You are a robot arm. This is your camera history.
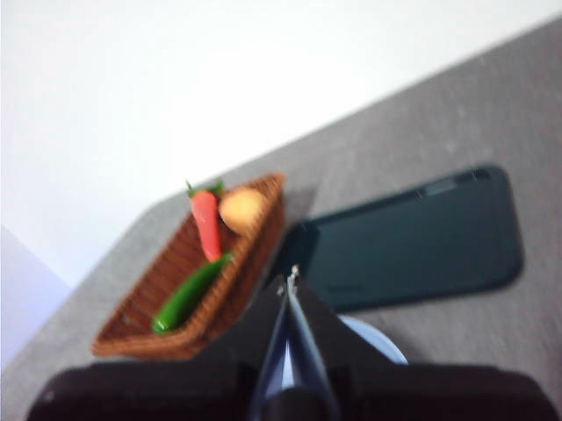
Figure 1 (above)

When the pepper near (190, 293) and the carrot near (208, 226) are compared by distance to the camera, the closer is the pepper.
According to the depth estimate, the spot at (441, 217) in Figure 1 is three hundred ninety-five millimetres from the camera.
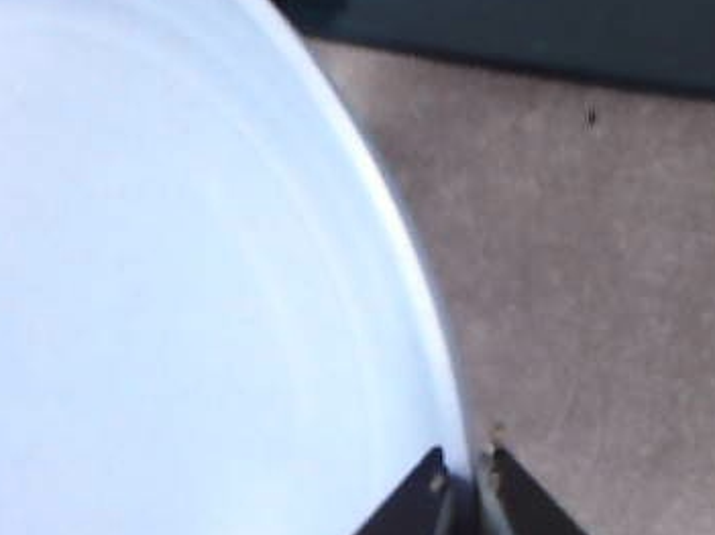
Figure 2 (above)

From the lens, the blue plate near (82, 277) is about one hundred eighty-four millimetres away.
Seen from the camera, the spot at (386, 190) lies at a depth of one hundred twenty-six millimetres.
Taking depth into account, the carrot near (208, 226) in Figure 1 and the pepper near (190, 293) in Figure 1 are one hundred sixteen millimetres apart.
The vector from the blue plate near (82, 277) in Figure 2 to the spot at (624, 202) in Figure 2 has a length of two hundred millimetres.
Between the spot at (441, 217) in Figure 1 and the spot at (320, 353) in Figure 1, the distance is three hundred forty-five millimetres.
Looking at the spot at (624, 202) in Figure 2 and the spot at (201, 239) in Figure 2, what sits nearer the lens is the spot at (201, 239) in Figure 2.
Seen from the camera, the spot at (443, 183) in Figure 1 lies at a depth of four hundred thirty-four millimetres.
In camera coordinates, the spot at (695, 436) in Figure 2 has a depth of two hundred eighty-nine millimetres.
